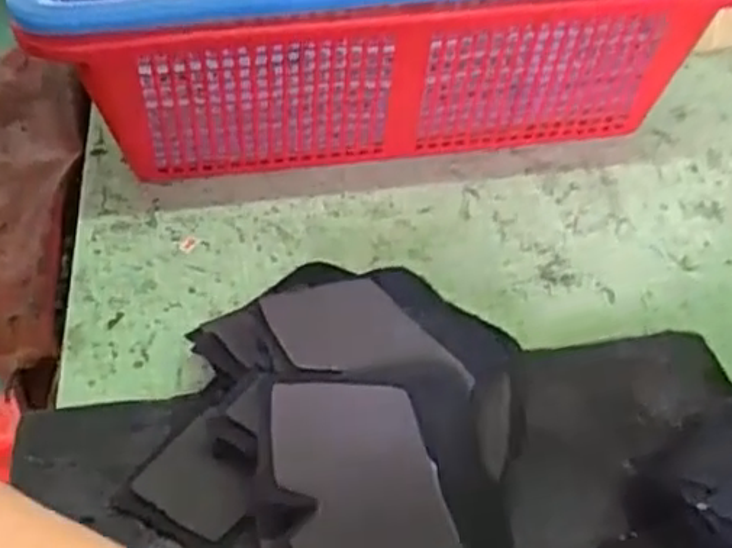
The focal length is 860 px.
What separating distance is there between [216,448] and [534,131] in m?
0.294

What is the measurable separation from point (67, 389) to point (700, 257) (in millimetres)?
337

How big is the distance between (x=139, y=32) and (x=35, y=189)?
174 mm

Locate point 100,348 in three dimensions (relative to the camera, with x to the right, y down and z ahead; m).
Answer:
(-0.129, 0.036, 0.415)

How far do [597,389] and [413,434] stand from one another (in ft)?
0.336

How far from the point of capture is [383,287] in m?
0.370

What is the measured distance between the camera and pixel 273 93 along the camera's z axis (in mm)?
457

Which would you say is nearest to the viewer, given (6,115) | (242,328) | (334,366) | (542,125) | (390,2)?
(334,366)

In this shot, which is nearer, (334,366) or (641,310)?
(334,366)

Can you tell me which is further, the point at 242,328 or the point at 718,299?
the point at 718,299

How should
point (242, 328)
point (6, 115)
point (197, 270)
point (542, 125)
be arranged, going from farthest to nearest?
1. point (6, 115)
2. point (542, 125)
3. point (197, 270)
4. point (242, 328)

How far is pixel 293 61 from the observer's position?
17.16 inches

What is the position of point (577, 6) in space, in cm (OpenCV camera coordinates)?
(11.0, -13.9, 44.7)

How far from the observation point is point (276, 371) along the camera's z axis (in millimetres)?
334

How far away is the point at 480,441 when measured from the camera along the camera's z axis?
32.5 cm

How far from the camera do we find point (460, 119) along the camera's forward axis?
507 millimetres

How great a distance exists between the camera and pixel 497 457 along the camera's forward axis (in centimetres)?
32.6

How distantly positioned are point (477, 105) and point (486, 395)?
0.216m

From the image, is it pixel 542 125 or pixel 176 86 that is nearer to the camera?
pixel 176 86

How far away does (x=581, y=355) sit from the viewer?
395 millimetres

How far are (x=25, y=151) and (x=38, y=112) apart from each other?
1.21 inches

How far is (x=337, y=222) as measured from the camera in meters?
0.487

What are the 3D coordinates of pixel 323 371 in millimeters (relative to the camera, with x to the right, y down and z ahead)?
(-16, 37, 333)
